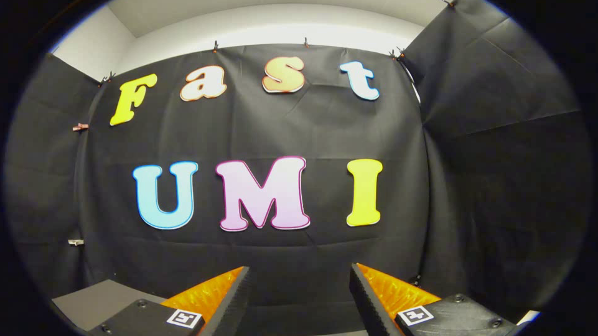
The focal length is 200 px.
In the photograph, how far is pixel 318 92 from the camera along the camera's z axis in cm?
82.0

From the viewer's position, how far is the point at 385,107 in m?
0.844

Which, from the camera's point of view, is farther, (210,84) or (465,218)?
(210,84)

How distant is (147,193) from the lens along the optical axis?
2.218ft

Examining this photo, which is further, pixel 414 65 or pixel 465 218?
pixel 414 65

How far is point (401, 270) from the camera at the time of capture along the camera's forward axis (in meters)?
0.743

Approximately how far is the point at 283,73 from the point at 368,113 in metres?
0.423

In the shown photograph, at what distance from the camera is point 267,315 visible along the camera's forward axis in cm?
65.7

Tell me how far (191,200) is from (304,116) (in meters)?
0.584

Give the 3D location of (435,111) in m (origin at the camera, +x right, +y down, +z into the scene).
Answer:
(0.611, -0.309, 0.738)

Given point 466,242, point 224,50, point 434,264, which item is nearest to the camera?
point 466,242

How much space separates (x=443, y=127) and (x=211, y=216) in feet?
3.479

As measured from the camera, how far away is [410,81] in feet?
2.930

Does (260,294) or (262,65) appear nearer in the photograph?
(260,294)

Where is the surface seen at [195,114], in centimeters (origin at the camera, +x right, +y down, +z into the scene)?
(-43.4, -26.9, 75.4)

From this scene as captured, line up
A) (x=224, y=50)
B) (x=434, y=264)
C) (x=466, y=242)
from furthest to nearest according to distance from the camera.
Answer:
(x=224, y=50), (x=434, y=264), (x=466, y=242)

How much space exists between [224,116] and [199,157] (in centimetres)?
21.6

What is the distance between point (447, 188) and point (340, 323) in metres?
0.875

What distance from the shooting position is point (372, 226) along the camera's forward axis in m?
0.764

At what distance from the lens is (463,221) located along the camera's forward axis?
0.604 meters

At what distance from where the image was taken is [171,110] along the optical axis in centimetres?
74.4

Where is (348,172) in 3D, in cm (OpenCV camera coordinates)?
(19.3, 1.9, 78.6)

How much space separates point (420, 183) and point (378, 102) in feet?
1.524
